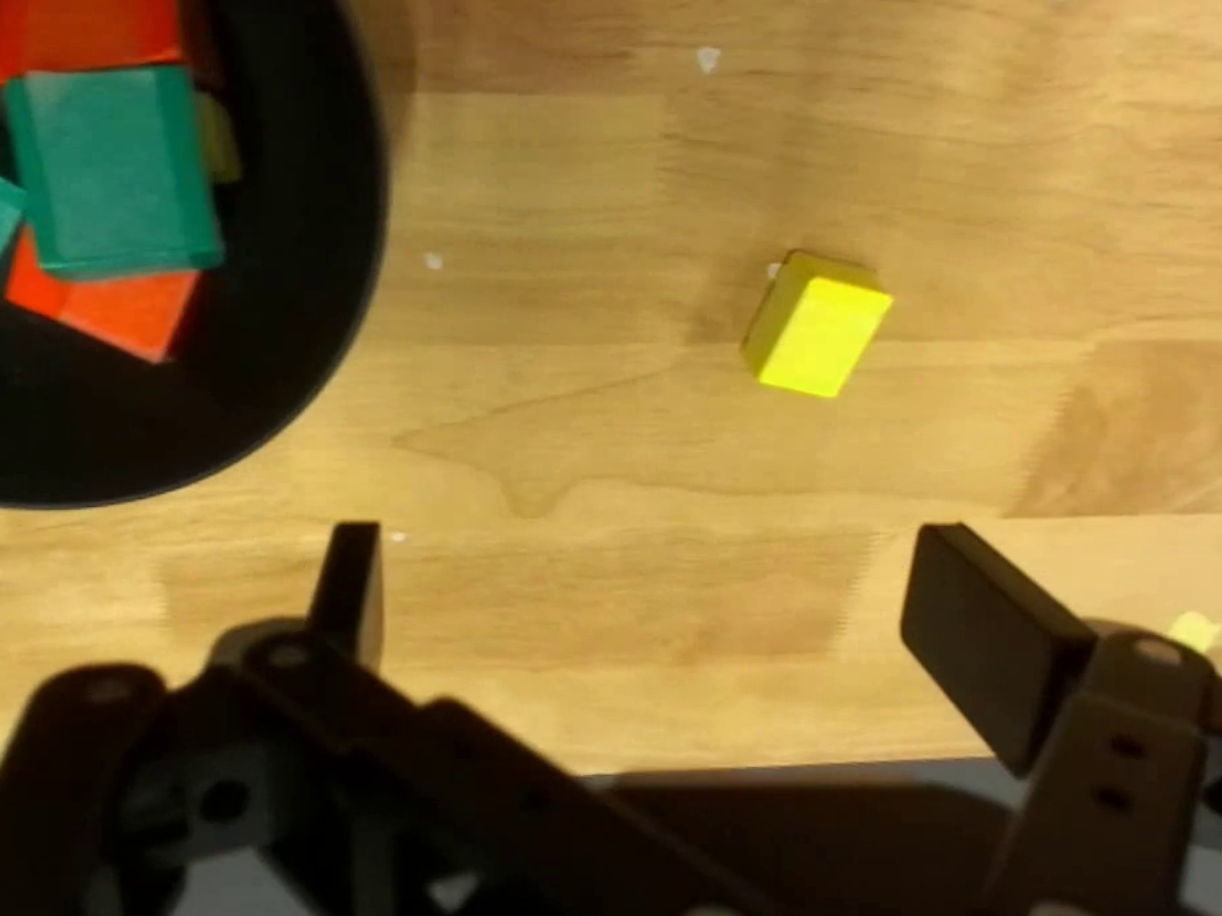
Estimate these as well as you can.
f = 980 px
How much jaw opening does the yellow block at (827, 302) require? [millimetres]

approximately 33 mm

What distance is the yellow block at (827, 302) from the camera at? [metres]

approximately 0.288 m

